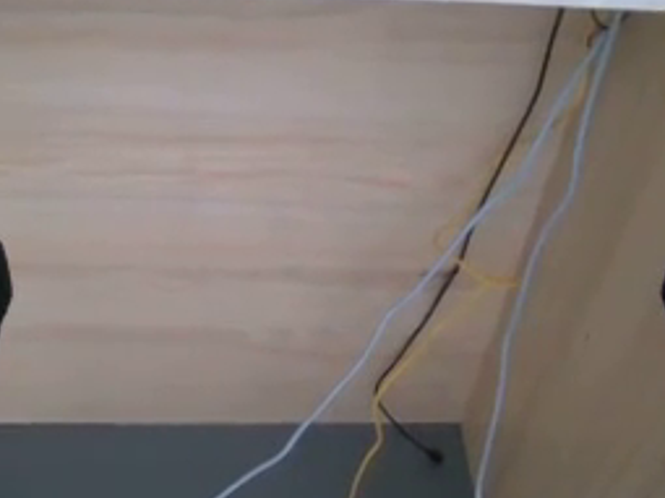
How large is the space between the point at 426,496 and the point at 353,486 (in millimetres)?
110

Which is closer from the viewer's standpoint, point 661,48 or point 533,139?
point 661,48

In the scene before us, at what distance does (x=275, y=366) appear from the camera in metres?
1.25

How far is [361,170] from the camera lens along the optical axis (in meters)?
1.03

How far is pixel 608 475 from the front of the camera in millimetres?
899

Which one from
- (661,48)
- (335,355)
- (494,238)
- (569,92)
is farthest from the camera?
(335,355)

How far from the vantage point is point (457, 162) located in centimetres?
103.4

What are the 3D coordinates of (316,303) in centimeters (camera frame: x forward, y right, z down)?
(117.2, -2.2, 7.8)

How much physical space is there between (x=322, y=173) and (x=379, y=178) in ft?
0.23

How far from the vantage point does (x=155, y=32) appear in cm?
89.5

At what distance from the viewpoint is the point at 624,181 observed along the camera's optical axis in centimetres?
88.6

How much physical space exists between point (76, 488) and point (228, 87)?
65.5cm

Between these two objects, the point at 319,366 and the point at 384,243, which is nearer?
the point at 384,243

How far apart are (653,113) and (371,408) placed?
0.66m

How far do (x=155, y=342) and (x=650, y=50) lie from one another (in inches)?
28.72

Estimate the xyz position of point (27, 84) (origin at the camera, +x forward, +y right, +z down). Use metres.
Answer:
(0.918, -0.328, -0.174)

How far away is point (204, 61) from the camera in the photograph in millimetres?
920

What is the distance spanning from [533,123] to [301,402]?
0.57m

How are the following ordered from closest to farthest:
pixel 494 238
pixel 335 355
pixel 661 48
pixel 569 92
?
pixel 661 48 → pixel 569 92 → pixel 494 238 → pixel 335 355

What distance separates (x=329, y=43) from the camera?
0.92 metres

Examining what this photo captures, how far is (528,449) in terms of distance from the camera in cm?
109.9

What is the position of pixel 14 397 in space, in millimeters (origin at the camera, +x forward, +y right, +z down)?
(1257, -478, 226)

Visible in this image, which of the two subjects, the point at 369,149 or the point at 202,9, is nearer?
the point at 202,9
